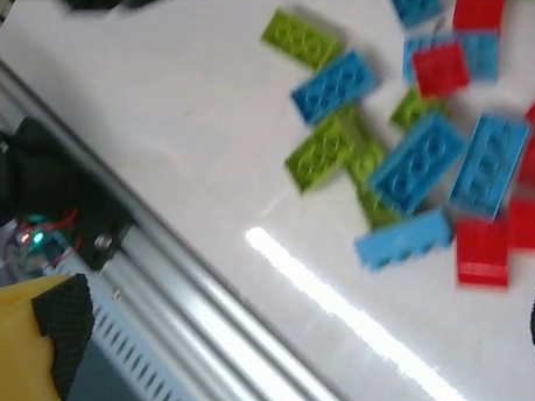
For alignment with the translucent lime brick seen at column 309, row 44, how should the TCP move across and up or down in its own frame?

Left 0.1 cm, down 2.8 cm.

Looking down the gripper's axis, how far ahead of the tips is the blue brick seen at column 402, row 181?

18.7 cm.

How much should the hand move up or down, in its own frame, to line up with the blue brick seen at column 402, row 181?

Down 9.0 cm.

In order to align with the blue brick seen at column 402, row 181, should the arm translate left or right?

Right.

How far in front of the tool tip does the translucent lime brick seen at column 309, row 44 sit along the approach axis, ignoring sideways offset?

29.3 cm.

